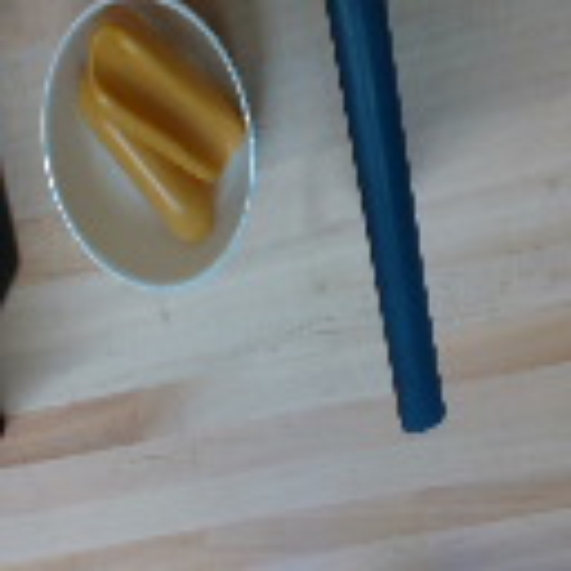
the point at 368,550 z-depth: 17.4 inches
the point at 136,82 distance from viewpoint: 10.9 inches
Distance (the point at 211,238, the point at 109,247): 2.2 inches
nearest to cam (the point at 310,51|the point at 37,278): the point at 310,51
